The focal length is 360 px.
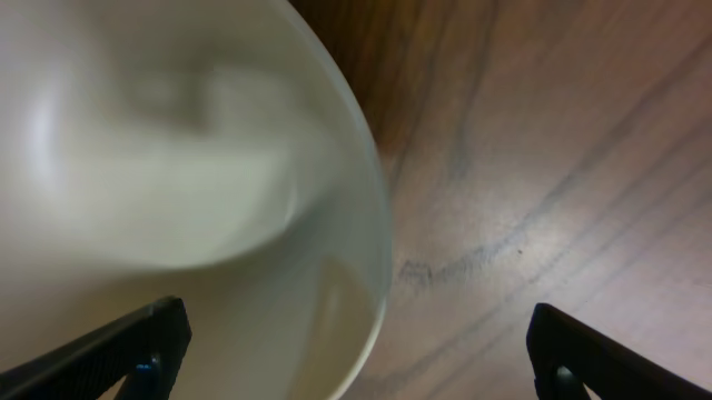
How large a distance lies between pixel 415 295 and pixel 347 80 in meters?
0.101

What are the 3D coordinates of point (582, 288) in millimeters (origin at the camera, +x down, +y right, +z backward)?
(42, 106, -166)

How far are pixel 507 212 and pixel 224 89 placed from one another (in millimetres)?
128

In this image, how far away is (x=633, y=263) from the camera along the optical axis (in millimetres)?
161

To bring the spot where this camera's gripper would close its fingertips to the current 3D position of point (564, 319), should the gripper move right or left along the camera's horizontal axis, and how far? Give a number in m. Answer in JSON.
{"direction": "right", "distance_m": 0.048}

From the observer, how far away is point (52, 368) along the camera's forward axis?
6.2 cm

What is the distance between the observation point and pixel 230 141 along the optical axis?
14.9 centimetres

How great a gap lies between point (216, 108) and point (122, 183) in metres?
0.056

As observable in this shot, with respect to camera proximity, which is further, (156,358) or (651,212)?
(651,212)

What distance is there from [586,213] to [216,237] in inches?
6.42

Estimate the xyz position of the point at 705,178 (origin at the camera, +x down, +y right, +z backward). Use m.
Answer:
(-0.008, 0.144, -0.146)

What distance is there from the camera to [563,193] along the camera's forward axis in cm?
15.1

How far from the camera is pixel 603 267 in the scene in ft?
0.530

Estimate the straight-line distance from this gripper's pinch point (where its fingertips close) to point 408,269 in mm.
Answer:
76

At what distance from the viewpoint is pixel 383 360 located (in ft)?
0.605

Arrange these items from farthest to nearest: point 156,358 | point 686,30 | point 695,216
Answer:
1. point 695,216
2. point 686,30
3. point 156,358

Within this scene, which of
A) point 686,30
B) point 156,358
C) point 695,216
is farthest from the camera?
point 695,216

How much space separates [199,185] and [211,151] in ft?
0.054

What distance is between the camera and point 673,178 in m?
0.147

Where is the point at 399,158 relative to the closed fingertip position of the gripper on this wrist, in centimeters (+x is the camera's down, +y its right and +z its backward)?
(-5.1, 2.0, -5.4)

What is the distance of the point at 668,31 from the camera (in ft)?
0.423

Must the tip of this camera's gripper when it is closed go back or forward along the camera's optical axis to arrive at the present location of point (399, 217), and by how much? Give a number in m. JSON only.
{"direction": "forward", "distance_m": 0.062}

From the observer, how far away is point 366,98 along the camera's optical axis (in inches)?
5.55

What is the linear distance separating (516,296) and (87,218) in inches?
7.93

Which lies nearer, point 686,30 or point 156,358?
point 156,358

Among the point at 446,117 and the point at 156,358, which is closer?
the point at 156,358

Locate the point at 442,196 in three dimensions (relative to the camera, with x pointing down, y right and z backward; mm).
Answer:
(-1, 38, -153)
